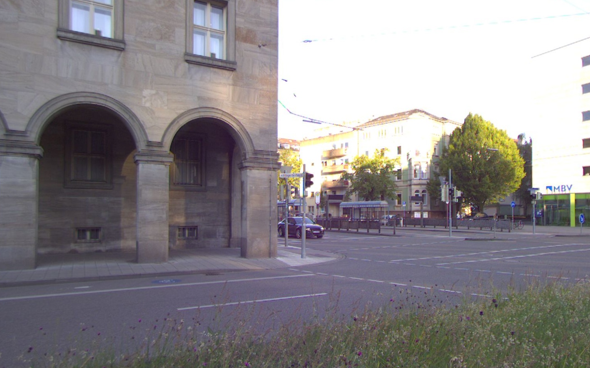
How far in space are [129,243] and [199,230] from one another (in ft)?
8.95

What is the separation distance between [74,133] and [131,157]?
377cm

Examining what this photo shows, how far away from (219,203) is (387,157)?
46191 millimetres

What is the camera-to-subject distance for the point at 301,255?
15166 mm

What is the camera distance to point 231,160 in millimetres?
18129

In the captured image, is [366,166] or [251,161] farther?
[366,166]

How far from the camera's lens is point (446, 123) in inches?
2610

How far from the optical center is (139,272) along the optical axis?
452 inches

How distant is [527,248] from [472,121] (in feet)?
143

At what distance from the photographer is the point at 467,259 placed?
14.0m

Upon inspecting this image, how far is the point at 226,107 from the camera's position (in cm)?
1474

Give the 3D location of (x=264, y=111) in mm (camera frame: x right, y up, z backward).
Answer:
(-1109, 2589, -15426)

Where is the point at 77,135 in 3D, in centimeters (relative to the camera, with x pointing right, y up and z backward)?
(-814, 174, -1597)

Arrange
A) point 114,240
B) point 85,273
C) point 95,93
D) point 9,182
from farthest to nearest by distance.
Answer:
point 114,240, point 95,93, point 9,182, point 85,273

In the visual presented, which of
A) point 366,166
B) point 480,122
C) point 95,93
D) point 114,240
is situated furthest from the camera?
point 366,166

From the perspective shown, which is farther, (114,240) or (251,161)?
(114,240)

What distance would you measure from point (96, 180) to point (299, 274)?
9374 mm

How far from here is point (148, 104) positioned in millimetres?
13555

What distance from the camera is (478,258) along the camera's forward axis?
14147mm

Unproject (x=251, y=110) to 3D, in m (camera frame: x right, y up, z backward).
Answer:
(-1.56, 2.58, -15.21)

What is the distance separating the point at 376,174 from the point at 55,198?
164 ft

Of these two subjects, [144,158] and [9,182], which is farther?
[144,158]

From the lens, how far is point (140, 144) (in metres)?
13.3
